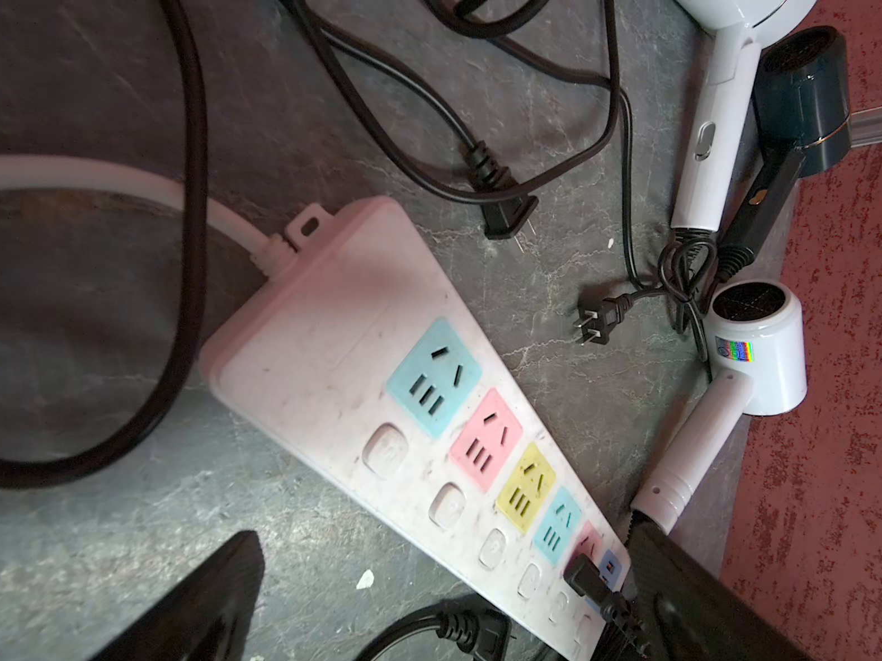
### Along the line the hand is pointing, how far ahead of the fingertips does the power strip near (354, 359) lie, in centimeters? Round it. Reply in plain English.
The fingertips would draw level with the power strip near (354, 359) after a forward move of 4 cm.

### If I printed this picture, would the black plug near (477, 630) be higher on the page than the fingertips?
No.

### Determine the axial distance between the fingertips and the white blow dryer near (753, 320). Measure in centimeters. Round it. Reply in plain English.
The approach-axis offset between the TCP and the white blow dryer near (753, 320) is 24 cm.

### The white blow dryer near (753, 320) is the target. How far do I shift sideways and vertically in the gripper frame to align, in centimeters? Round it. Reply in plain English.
The sideways and vertical offset from the gripper's axis to the white blow dryer near (753, 320) is 27 cm to the right and 5 cm down.

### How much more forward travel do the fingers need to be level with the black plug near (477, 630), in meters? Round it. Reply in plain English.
Ignoring sideways offset, the black plug near (477, 630) is ahead of the fingertips along the approach axis by 0.05 m.

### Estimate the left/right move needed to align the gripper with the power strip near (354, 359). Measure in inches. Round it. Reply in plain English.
To line the gripper up with the power strip near (354, 359), it needs to move 1 in to the left.

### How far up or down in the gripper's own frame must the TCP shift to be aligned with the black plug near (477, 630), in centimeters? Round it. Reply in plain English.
The up/down offset of the black plug near (477, 630) from the tool axis, in the end effector's frame, is 14 cm down.

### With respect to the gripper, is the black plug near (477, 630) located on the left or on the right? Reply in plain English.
Relative to the end effector, the black plug near (477, 630) falls on the right.

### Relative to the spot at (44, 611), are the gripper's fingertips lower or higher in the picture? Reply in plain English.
In the picture, the gripper's fingertips appear higher than the spot at (44, 611).

